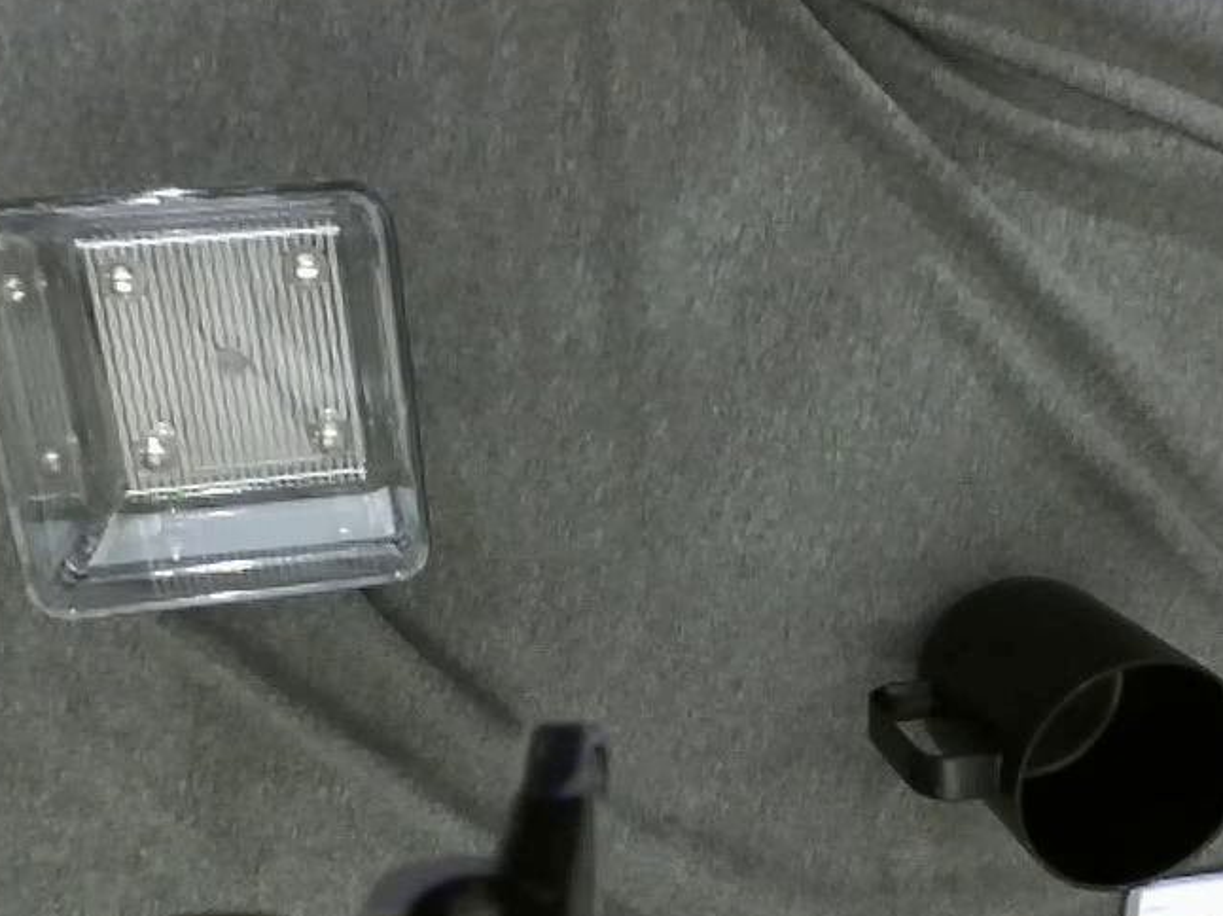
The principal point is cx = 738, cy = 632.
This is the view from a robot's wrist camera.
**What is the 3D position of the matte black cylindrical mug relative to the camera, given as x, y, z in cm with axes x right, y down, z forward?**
(13.7, 4.0, 52.7)

